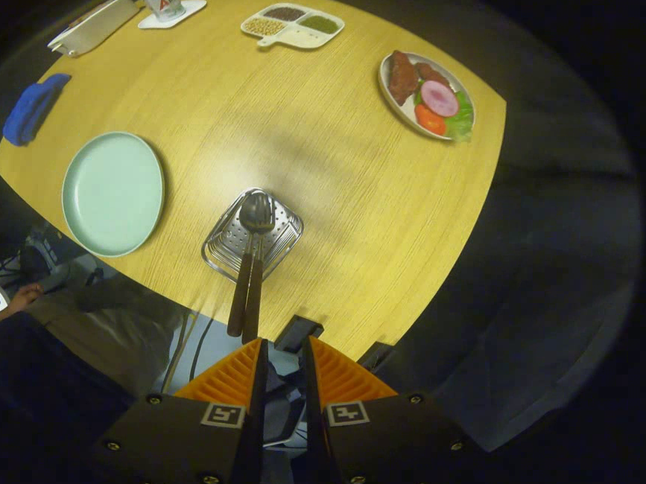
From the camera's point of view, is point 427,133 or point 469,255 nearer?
point 427,133

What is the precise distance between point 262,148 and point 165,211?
17.5 cm

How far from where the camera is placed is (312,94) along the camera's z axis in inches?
12.07

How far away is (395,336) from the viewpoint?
420 mm

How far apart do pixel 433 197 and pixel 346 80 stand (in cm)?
26.1

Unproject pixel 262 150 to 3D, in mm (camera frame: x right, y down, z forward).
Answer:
(-80, -146, 309)

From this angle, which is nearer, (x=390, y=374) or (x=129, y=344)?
(x=129, y=344)

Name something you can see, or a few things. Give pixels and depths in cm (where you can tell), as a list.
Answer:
- table (342, 193): 34.3 cm
- coaster (189, 10)
- plate (112, 193): 26.3 cm

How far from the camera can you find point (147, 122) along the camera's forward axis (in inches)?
10.22

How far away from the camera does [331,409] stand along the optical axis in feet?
0.218

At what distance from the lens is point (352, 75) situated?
1.021ft

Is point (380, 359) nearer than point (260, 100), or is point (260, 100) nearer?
point (260, 100)

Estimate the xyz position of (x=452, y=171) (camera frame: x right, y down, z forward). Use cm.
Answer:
(23.4, -14.2, 37.5)

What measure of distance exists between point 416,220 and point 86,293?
0.697 meters

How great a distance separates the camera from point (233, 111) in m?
0.289

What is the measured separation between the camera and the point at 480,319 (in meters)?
0.494

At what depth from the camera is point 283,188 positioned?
325mm

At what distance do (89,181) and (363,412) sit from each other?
46.3cm
